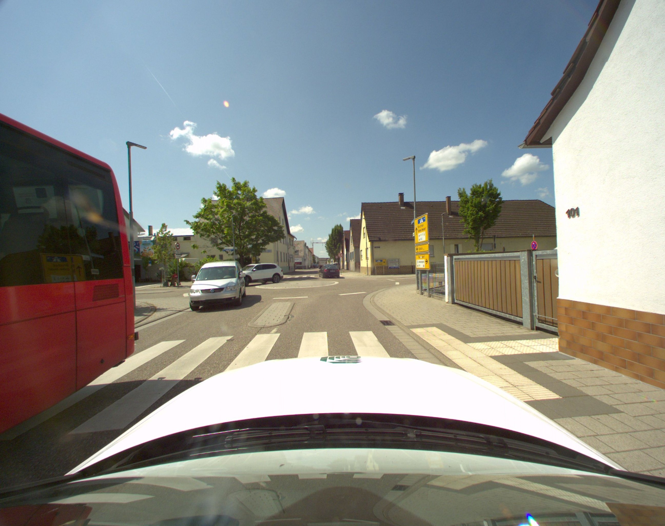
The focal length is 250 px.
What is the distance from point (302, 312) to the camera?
25.3 ft

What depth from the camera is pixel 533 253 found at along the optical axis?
508 cm

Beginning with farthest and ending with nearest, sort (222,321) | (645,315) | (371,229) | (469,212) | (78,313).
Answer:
1. (371,229)
2. (469,212)
3. (222,321)
4. (645,315)
5. (78,313)

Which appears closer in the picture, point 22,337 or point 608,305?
point 22,337

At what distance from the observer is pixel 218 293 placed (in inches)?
353

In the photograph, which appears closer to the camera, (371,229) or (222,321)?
(222,321)

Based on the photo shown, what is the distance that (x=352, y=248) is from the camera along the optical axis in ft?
143

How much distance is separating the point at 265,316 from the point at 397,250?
22.8 meters

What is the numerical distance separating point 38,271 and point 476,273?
8.23 meters

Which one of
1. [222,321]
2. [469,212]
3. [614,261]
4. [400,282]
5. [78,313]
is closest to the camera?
[78,313]

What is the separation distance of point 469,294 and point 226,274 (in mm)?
9731

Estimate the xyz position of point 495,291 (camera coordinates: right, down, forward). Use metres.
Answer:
(3.99, 0.73, 6.27)

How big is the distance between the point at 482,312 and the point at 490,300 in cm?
44

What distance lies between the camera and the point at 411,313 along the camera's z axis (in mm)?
7027

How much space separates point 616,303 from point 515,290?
2552 millimetres

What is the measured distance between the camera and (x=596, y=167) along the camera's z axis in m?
3.30

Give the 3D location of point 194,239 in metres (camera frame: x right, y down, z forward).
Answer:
(-22.80, -3.51, 39.81)

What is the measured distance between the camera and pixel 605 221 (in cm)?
323

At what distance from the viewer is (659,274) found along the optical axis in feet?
8.91

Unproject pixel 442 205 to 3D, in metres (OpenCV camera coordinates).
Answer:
(13.48, -7.04, 31.67)

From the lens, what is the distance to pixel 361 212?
32.3 m

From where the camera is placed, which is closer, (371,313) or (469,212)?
(371,313)

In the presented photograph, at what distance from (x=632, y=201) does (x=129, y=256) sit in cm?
636
